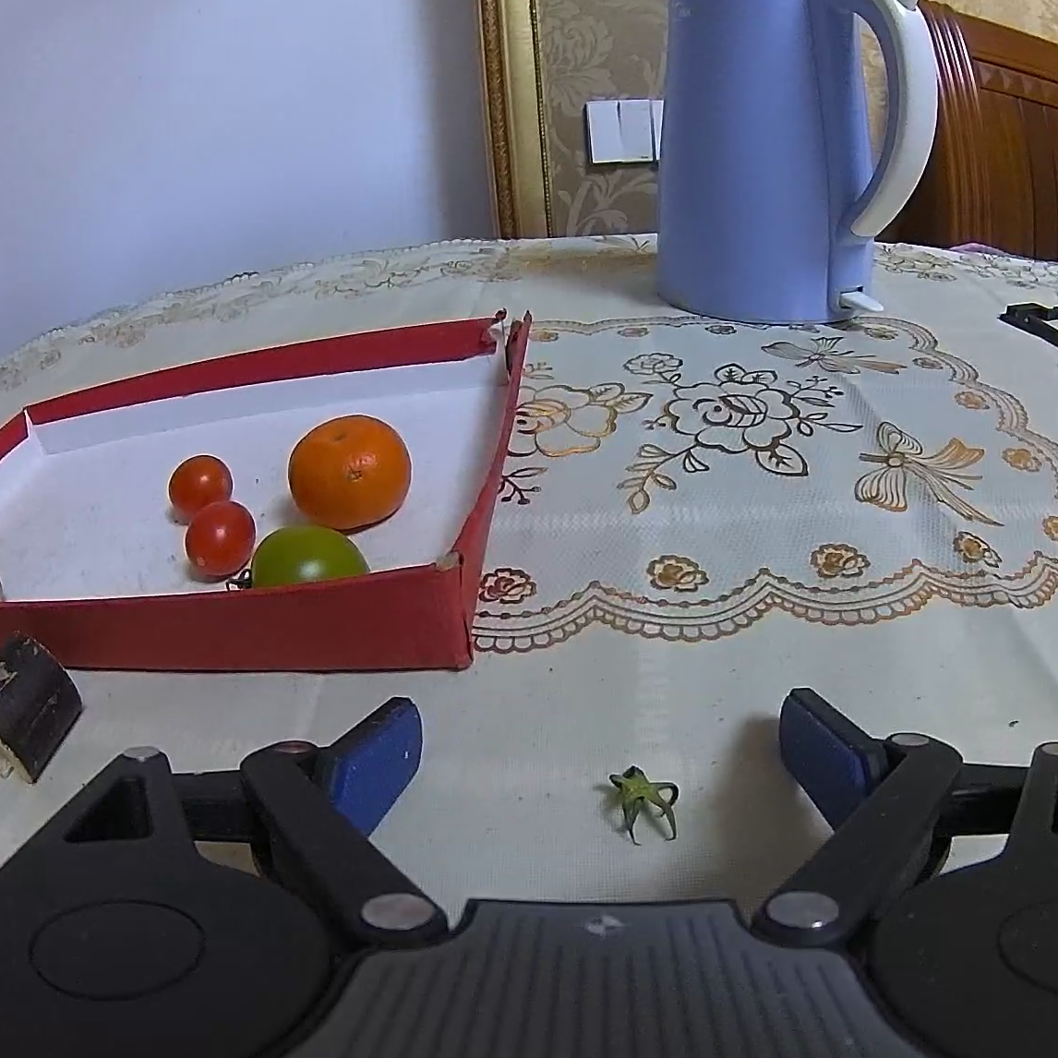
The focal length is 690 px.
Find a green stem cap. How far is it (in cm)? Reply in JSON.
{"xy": [642, 797], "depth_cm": 14.8}
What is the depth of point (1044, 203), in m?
0.868
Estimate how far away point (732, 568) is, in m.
0.215
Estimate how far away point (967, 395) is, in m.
0.312
